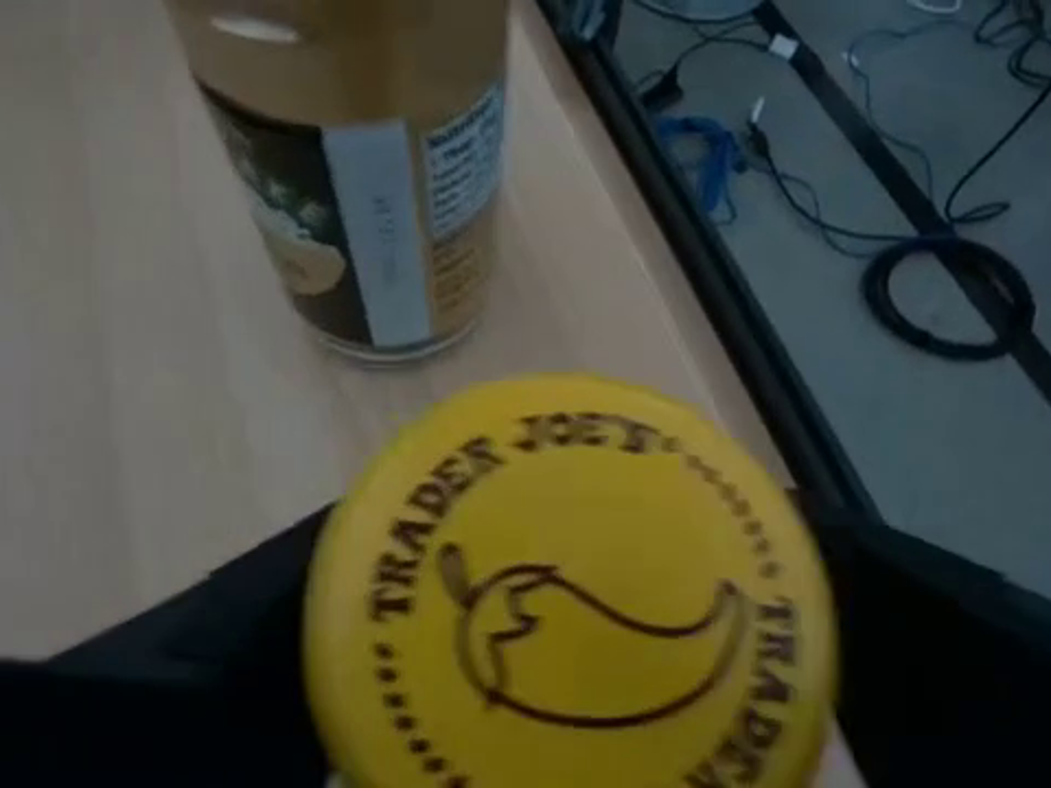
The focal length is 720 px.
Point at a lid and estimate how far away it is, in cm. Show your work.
Position in the image: (570, 627)
Endpoints: (309, 582), (824, 582)
Size in the image = 824 - 309 = 515 px
Real size ≈ 4.9 cm
Distance from the camera = focal length * real size / size in the image = 720 * 4.9 / 515 = 6.9 cm
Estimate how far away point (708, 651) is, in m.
0.07
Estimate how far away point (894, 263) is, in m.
1.37
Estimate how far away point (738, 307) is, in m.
0.37
